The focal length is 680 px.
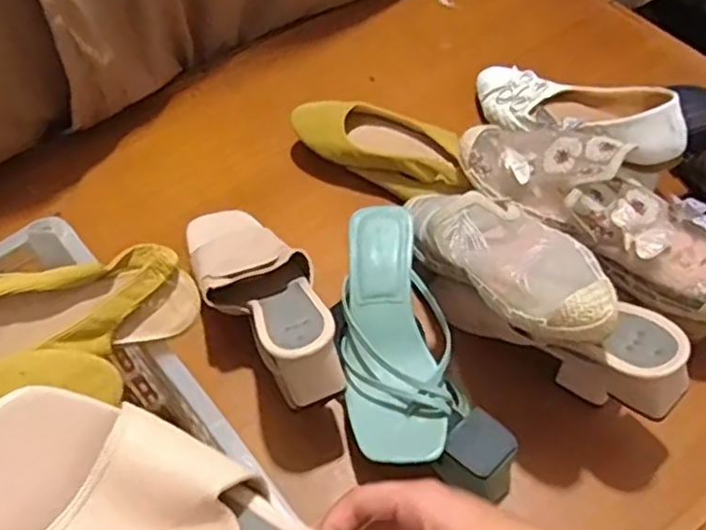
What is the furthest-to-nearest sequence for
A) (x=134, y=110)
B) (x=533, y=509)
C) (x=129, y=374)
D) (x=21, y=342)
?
(x=134, y=110) → (x=129, y=374) → (x=533, y=509) → (x=21, y=342)

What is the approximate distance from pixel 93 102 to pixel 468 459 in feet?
1.810

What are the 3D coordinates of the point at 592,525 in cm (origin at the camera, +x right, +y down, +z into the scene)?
(20.0, 21.7, 56.2)

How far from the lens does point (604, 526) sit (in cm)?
56.0

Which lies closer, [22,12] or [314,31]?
[22,12]

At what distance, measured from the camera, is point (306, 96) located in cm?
87.3

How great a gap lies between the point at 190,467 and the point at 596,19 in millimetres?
837

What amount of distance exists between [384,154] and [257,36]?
0.301m

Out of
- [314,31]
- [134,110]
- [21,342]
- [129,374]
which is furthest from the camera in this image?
[314,31]

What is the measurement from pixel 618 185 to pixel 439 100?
0.986 feet

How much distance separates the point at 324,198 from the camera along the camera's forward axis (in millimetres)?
777

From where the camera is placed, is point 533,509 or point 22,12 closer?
point 533,509

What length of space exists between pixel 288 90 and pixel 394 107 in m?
0.141

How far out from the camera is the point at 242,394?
24.77 inches

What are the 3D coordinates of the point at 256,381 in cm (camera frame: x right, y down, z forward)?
(-9.1, 10.9, 63.6)

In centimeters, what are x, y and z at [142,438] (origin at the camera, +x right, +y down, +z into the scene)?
(-9.6, 7.9, 31.1)

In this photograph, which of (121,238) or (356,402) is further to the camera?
(121,238)

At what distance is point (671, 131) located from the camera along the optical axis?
2.110 ft

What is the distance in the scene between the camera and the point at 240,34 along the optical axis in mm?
908

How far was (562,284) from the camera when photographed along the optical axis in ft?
1.596

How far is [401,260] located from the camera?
1.974ft

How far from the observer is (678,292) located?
56.9 cm

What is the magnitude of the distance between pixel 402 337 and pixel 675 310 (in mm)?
237
